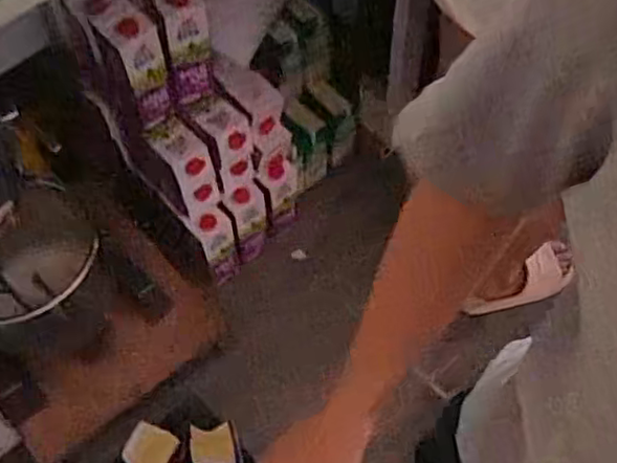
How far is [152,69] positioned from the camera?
3.922 feet

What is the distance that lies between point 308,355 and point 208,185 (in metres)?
0.477

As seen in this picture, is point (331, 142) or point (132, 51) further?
point (331, 142)

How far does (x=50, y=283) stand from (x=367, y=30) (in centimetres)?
83.9

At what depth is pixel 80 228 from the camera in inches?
45.04

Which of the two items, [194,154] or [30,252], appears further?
[194,154]

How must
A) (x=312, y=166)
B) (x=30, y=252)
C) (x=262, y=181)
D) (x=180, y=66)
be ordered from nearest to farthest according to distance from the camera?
(x=30, y=252) → (x=180, y=66) → (x=262, y=181) → (x=312, y=166)

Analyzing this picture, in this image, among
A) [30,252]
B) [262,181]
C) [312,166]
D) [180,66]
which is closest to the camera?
[30,252]

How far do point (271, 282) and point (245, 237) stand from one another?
14.0 cm

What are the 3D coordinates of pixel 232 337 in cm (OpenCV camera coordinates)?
(-16.7, 23.3, 146.9)

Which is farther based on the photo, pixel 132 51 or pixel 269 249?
pixel 269 249

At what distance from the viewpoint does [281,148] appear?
1380mm

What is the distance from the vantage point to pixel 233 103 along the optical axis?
4.291 feet

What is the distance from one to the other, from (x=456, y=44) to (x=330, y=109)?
55.8cm

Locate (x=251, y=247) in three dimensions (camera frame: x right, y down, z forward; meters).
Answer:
(-0.120, 0.037, 1.456)

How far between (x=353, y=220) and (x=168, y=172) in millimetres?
492

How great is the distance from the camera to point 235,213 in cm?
139.4

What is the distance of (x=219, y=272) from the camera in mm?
1435

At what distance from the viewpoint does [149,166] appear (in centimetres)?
127.4

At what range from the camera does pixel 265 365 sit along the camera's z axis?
151.1 centimetres

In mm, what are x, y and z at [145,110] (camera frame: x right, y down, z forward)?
(-289, -210, 1242)

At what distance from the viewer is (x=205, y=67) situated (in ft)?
4.152

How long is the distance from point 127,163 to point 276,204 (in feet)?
1.060
